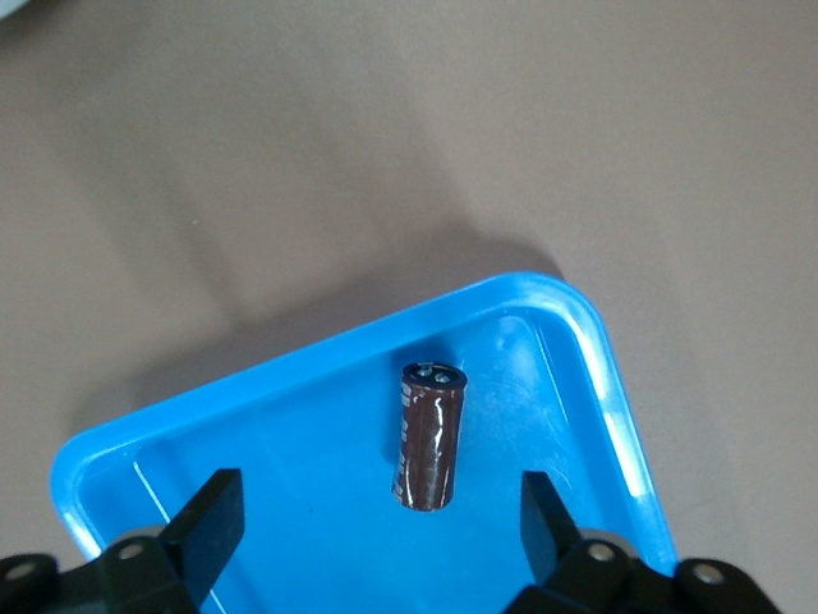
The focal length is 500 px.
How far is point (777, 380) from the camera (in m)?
0.232
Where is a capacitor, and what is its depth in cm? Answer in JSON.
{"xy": [430, 435], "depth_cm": 21.2}
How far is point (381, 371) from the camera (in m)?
0.236
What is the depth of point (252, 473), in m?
0.254
